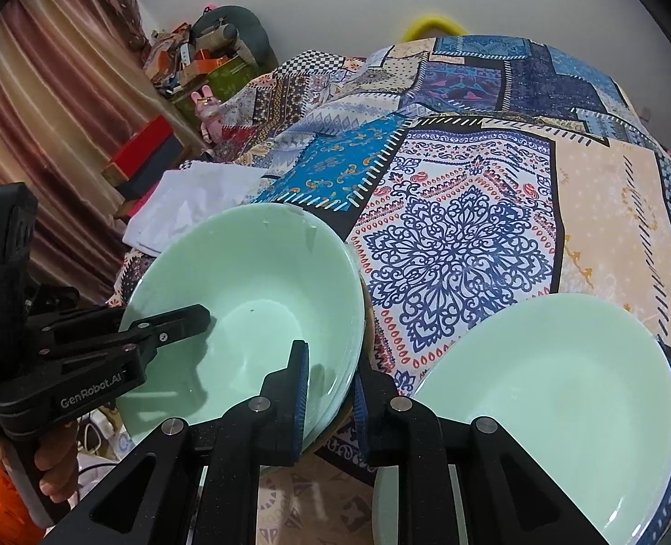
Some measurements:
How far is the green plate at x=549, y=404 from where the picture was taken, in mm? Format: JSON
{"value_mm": 103}

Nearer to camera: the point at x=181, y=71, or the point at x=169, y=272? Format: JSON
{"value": "point at x=169, y=272"}

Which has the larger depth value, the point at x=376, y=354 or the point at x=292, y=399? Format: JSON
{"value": "point at x=376, y=354"}

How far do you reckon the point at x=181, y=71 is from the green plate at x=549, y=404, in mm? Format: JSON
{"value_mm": 1740}

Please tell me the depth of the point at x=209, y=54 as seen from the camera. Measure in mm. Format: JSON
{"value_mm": 1091}

